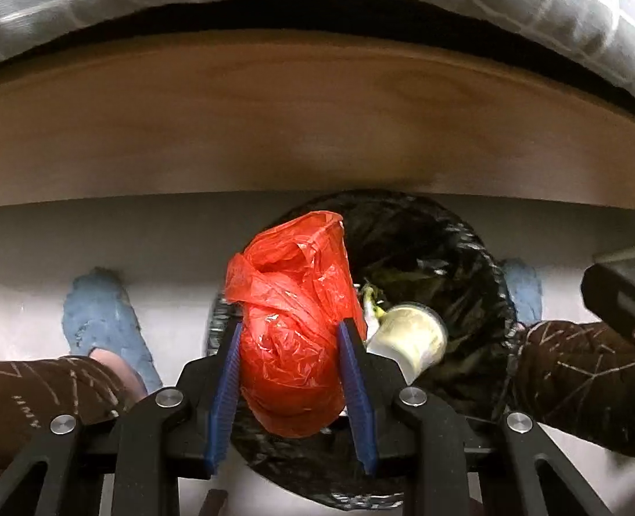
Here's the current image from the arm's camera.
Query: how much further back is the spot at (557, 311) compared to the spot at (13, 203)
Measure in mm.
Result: 347mm
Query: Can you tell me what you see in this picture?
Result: Your gripper is holding a crumpled red plastic bag over a bin with a black liner, with a pale cup-like container inside it, a wooden panel beyond it, and a person's feet in blue footwear on either side.
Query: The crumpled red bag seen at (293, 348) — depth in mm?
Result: 106mm
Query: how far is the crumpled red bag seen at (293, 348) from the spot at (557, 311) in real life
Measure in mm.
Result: 711mm
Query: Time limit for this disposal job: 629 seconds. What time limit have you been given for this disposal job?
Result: The time limit is 629 seconds.
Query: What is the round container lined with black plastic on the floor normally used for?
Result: Holding trash
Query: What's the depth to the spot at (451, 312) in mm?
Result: 367mm
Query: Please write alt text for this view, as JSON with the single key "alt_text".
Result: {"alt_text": "A robotic gripper holds a crumpled red plastic bag above a bin with a black liner."}
